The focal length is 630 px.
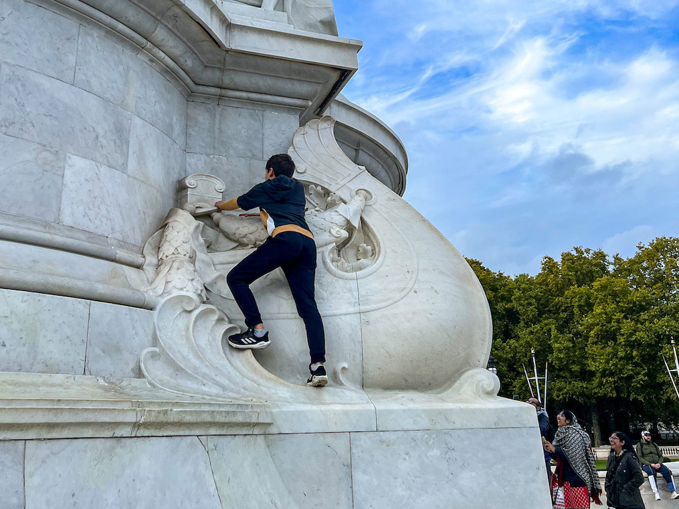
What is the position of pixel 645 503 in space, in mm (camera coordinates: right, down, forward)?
(4642, 3770, 9506)

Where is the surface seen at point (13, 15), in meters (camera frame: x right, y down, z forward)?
(-2.34, -1.71, 4.51)

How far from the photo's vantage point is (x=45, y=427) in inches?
115

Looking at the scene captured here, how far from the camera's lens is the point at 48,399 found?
2973mm

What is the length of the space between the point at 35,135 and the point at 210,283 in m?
1.62

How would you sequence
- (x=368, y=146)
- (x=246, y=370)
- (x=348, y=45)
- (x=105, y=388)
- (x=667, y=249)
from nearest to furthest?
(x=105, y=388) < (x=246, y=370) < (x=348, y=45) < (x=368, y=146) < (x=667, y=249)

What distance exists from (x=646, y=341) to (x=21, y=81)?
89.7 feet

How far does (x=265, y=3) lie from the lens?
6.63 meters

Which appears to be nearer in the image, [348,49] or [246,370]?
[246,370]

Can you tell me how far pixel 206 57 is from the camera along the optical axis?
19.0 ft

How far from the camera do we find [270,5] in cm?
664

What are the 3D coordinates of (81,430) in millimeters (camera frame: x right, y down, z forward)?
(-1255, 855, 3051)

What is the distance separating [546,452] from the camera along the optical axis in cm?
670

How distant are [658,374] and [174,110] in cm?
2667

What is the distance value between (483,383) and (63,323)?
309 centimetres

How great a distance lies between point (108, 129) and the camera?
15.8 feet

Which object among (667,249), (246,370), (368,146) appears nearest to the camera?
(246,370)

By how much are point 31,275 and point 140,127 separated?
1806 mm

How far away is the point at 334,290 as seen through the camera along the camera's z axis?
16.6 feet

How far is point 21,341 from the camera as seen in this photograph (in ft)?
11.9

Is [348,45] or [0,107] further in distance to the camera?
[348,45]

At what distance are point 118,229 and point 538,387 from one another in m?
26.9

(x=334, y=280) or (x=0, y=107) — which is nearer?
(x=0, y=107)
